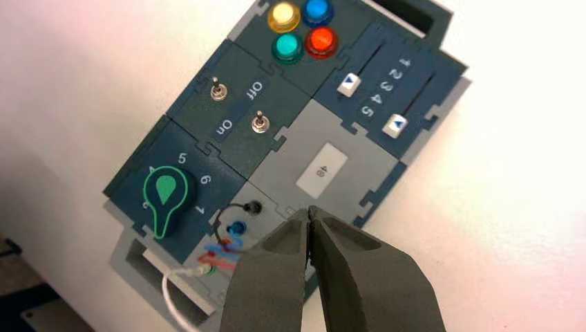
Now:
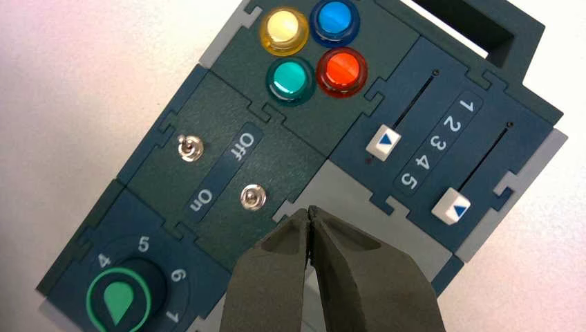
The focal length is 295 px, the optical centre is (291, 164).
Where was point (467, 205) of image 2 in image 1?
[404, 121]
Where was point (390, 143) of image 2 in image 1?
[352, 82]
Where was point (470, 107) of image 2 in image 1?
[407, 63]
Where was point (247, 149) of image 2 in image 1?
[257, 92]
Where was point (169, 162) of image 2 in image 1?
[203, 101]
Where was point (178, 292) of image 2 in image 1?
[204, 193]
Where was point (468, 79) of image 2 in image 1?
[405, 46]
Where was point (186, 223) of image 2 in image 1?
[212, 143]
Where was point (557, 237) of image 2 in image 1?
[491, 177]
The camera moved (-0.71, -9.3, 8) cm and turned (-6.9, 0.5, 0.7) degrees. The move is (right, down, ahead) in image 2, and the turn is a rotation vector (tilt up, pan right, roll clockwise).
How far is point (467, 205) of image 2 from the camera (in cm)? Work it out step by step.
Match in image 1: (404, 121)
Lens distortion: small
With the camera's turn undone = (404, 121) rotated by (6.9, -0.5, -0.7) degrees = (403, 83)
Disparity in y = 83 - 205 = -122 px
Pixels from centre = 83 - 164 = -81 px
Depth = (focal length * move down - pixels from centre * move ahead) / disparity = (295 * (-9.3) - (-81) * 8) / (-122) = (-2743.5 - (-648)) / (-122) = -2095.5 / (-122) = 17.2 cm
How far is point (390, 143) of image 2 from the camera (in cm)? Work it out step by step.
Match in image 1: (352, 82)
Lens distortion: small
With the camera's turn undone = (352, 82) rotated by (6.9, -0.5, -0.7) degrees = (351, 42)
Disparity in y = 42 - 143 = -101 px
Pixels from centre = 42 - 164 = -122 px
Depth = (focal length * move down - pixels from centre * move ahead) / disparity = (295 * (-9.3) - (-122) * 8) / (-101) = (-2743.5 - (-976)) / (-101) = -1767.5 / (-101) = 17.5 cm
